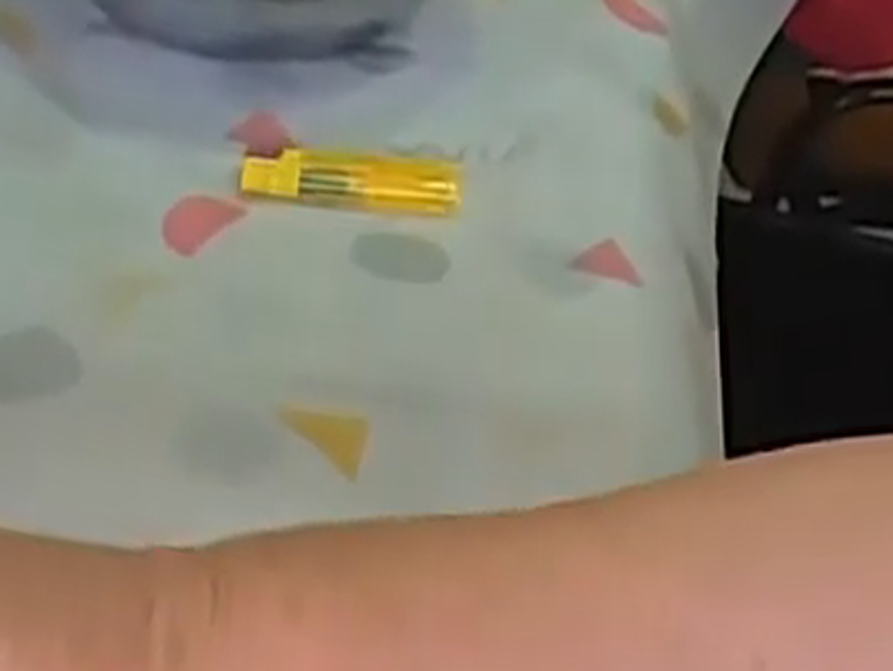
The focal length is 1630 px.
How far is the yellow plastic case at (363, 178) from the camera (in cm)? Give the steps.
Edges: (239, 171), (462, 188)
True size ≈ 8.1 cm
Size in pixels = √((462 − 239)² + (188 − 171)²) = 224 px
Depth = focal length × true size / size in pixels = 1630 × 8.1 / 224 = 58.9 cm
